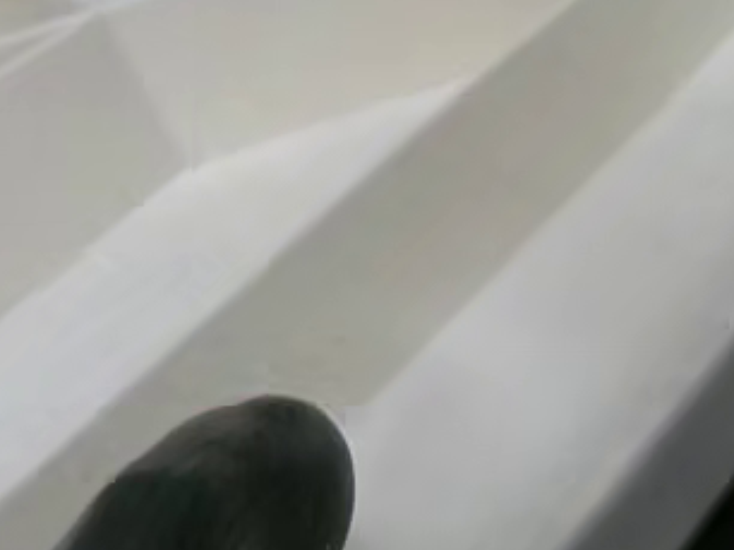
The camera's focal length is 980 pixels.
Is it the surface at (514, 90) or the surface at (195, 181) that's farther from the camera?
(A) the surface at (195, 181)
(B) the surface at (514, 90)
A
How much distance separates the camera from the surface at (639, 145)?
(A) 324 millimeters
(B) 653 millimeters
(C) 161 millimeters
C
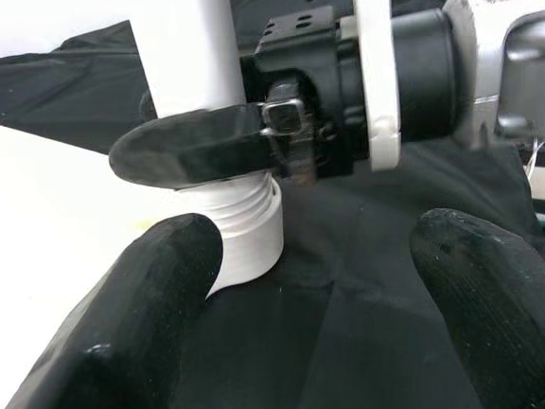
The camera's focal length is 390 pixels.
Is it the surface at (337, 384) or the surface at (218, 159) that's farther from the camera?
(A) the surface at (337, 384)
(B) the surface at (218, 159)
A
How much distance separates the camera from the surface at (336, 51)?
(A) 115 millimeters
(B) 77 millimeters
A
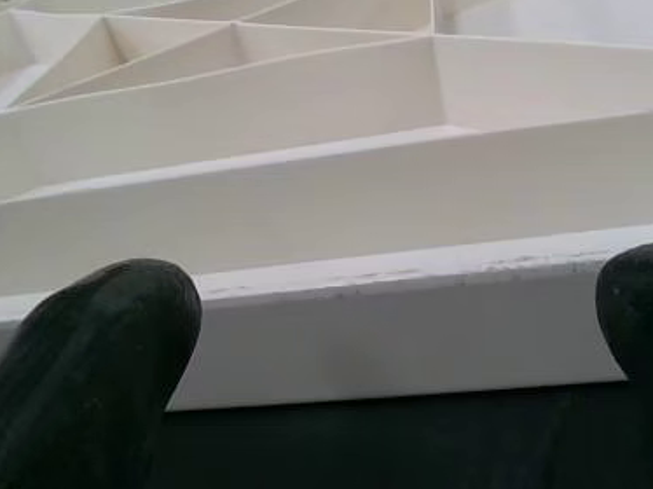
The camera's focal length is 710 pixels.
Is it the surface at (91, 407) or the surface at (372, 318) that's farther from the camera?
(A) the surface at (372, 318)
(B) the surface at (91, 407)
A
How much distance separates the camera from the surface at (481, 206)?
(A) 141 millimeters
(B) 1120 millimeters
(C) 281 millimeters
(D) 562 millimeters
A
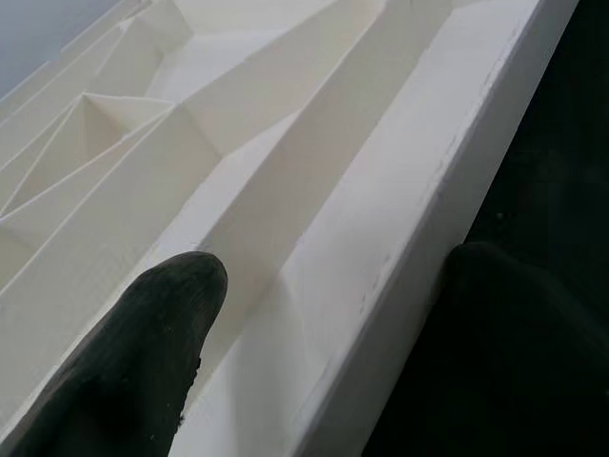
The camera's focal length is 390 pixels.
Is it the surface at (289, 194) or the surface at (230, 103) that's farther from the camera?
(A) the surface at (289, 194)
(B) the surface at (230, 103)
B
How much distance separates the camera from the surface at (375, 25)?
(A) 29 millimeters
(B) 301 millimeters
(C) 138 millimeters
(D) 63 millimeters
C
